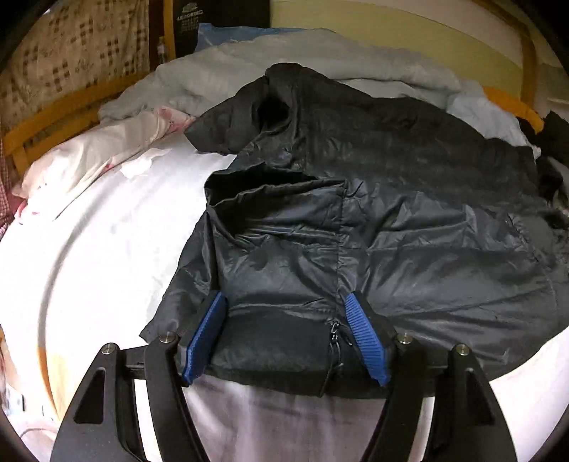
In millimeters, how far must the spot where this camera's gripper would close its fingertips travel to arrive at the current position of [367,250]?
62

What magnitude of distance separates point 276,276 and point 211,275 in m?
0.04

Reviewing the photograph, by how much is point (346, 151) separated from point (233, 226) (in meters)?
0.20

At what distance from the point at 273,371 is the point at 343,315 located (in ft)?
0.15

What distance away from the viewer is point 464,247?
0.13 metres

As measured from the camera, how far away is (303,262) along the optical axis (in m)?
0.13

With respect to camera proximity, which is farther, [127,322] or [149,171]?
[149,171]

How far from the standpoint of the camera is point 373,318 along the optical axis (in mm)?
82

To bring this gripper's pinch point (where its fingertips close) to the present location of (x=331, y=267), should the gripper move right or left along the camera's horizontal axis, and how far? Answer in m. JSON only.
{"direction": "right", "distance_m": 0.029}

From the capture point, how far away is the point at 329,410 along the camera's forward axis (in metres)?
0.08

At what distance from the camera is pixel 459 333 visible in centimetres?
8.8

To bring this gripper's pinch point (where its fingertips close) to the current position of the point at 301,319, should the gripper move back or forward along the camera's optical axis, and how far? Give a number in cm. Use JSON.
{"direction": "back", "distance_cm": 2.3}

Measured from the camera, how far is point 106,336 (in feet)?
0.33

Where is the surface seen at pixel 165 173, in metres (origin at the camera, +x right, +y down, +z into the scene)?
(-0.170, -0.092, 0.275)

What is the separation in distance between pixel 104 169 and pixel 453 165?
2.087ft

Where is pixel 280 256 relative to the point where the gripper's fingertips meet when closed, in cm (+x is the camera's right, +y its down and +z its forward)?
(-0.1, -2.3, 0.3)

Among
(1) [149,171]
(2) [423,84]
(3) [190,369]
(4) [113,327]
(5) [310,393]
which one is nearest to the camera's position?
(3) [190,369]

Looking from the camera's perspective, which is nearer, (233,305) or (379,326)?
(379,326)

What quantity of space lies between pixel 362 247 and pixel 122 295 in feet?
0.58

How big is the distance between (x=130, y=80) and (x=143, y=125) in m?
0.51

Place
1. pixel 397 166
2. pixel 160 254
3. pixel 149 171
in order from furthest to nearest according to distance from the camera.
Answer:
pixel 149 171 > pixel 397 166 > pixel 160 254

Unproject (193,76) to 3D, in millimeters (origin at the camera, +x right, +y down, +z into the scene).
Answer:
(-273, -490, 494)

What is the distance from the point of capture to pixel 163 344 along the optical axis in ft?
0.21

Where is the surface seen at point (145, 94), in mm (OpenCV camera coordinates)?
(-458, -478, 506)

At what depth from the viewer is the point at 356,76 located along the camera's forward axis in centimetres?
46.1

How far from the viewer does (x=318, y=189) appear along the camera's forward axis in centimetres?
15.5

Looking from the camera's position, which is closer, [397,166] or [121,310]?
[121,310]
